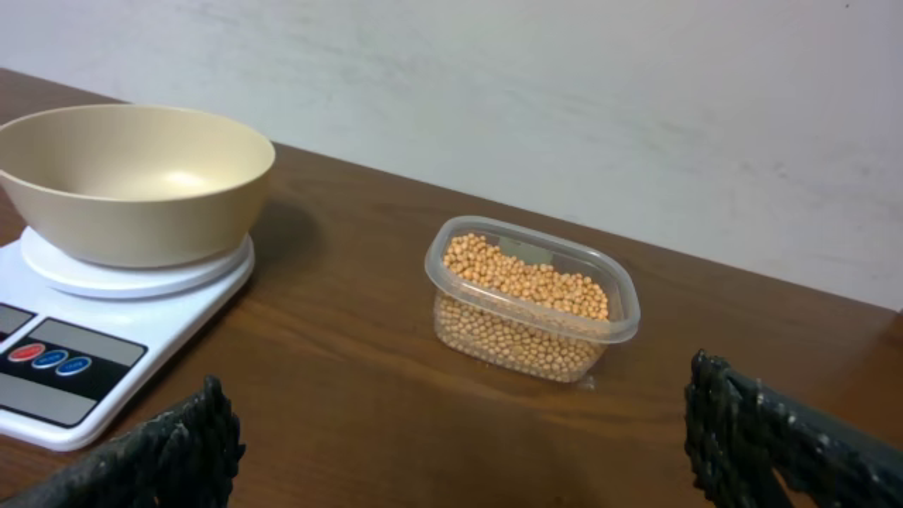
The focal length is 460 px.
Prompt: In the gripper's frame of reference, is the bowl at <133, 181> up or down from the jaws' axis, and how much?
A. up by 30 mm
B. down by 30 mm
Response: B

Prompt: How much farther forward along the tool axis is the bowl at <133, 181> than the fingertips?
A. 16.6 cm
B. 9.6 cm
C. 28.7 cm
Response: C

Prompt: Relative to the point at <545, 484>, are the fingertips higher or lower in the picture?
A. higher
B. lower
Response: A

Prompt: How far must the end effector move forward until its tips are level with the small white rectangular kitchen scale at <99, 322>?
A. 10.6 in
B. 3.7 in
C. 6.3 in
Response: C

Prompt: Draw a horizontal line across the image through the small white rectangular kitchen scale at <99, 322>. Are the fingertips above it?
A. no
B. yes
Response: A

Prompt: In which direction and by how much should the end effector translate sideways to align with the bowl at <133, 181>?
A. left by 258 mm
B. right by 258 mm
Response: A

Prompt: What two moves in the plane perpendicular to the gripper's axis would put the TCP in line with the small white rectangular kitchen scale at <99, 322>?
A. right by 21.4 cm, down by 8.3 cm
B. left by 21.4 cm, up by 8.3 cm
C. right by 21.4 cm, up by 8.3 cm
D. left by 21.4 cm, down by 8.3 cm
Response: D

